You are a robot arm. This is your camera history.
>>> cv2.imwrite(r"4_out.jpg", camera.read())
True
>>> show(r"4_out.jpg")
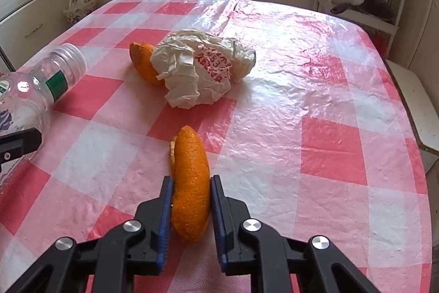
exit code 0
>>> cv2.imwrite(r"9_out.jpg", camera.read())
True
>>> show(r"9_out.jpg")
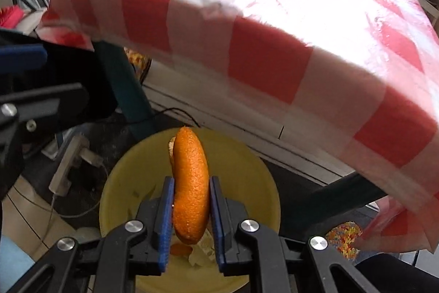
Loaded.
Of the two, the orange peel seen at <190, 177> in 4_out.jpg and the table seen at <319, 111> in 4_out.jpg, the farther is the table.
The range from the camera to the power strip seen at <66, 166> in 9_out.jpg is 48.3 cm.
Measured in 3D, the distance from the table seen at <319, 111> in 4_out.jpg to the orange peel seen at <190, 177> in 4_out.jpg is 12.4 cm.
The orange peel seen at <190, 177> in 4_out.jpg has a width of 1.9 cm.
